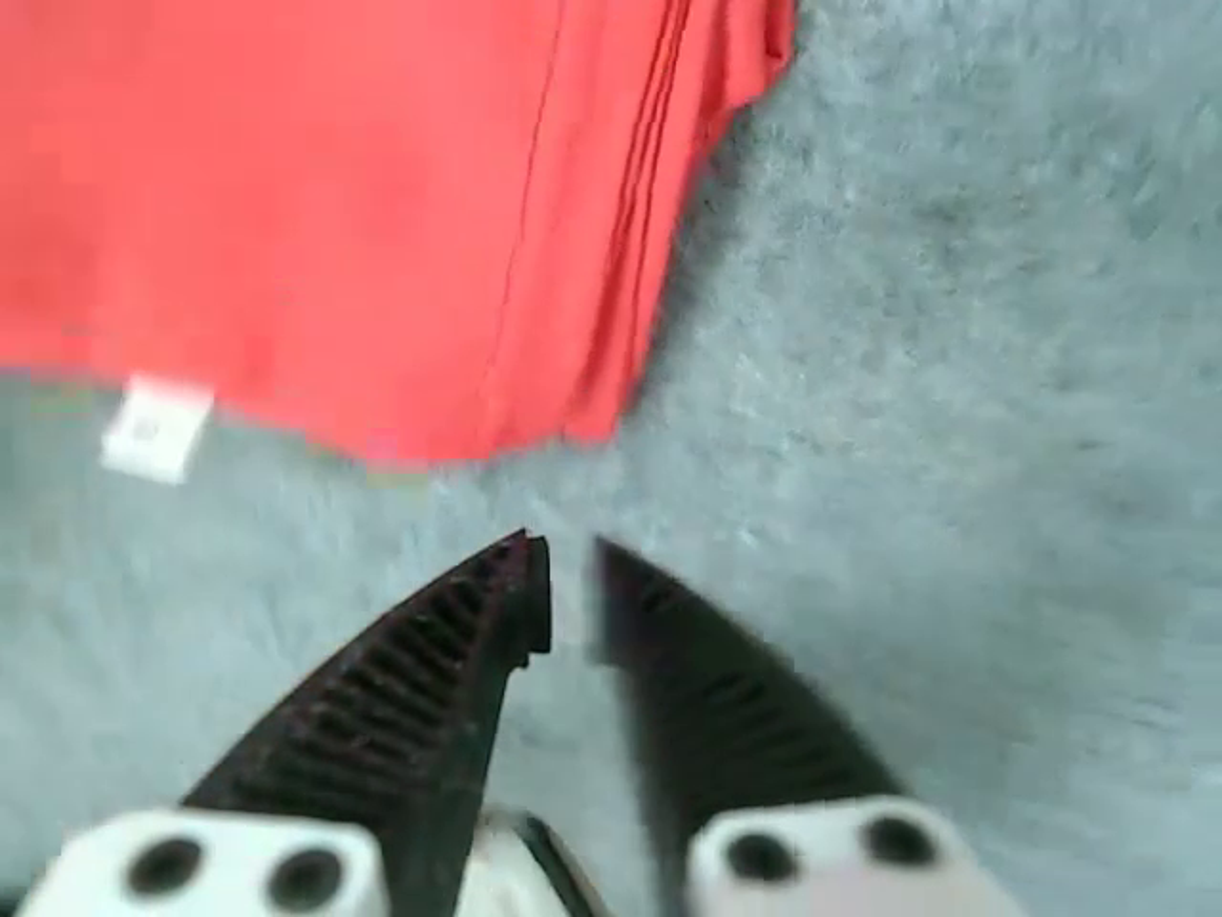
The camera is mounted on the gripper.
The tag is roughly 2.0 cm across.
Along the camera's viewing axis, the tag is 20.3 cm out.
The shirt appears at a camera distance of 18.3 cm.
